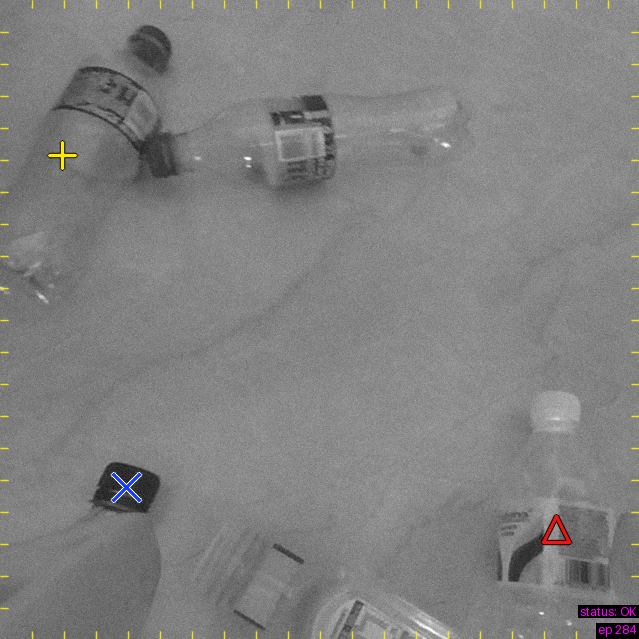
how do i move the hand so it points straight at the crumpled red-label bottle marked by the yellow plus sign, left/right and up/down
Getting the TCP in line with the crumpled red-label bottle marked by the yellow plus sign takes 20.0cm to the left and 2.5cm up.
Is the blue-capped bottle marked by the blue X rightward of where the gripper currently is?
No
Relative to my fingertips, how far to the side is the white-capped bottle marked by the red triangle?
Centering the tool tip on the white-capped bottle marked by the red triangle calls for a sideways translation of 9.7cm to the right.
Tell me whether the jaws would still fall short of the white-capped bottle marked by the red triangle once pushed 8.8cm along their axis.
Yes
